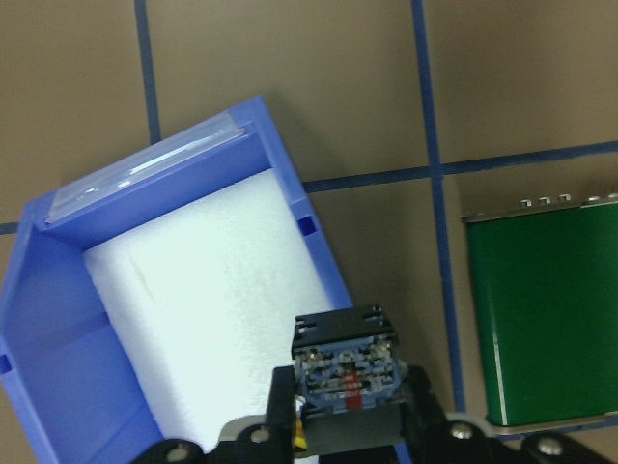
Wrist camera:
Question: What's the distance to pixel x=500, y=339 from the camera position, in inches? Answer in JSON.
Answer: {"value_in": 12.7}

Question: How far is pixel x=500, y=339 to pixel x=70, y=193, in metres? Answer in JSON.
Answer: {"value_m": 0.337}

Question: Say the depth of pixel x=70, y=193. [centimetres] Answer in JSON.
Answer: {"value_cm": 33.8}

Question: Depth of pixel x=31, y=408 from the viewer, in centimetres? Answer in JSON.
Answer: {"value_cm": 25.7}

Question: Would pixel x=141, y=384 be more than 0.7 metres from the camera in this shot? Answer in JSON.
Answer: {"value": false}

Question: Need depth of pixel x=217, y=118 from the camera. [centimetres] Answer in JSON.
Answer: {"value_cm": 34.4}

